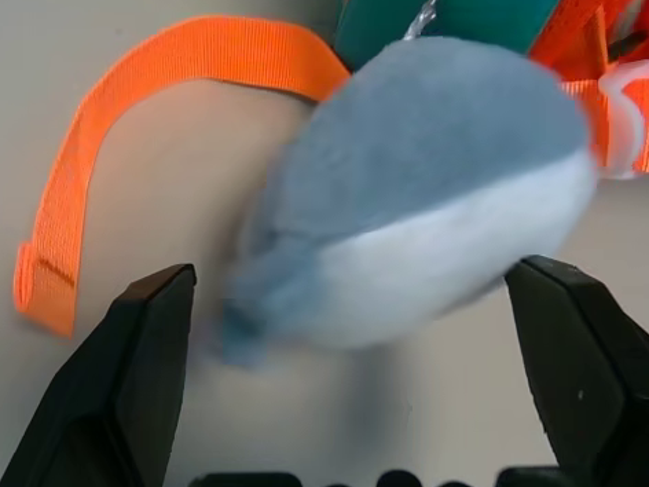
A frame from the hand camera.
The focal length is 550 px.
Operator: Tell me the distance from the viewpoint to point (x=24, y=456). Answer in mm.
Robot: 68 millimetres.
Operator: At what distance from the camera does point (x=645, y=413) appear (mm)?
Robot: 76 millimetres.
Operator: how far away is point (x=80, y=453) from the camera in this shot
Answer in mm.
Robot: 74 millimetres.
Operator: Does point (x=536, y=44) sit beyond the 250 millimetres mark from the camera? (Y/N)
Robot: N.
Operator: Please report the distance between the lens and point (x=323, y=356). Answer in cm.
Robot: 17.8 centimetres.
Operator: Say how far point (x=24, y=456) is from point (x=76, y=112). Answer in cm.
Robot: 13.4 centimetres.
